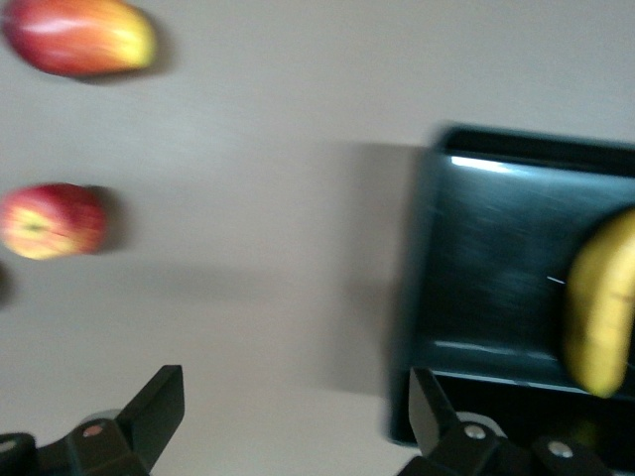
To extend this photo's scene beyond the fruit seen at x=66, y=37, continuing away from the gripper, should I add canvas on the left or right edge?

left

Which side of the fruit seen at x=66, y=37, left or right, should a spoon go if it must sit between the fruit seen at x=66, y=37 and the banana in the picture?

right

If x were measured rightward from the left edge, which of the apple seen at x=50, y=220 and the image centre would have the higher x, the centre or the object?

the centre

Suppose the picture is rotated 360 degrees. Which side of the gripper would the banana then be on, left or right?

right

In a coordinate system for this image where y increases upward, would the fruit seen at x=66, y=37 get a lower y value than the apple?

no

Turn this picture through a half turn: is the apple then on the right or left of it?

right

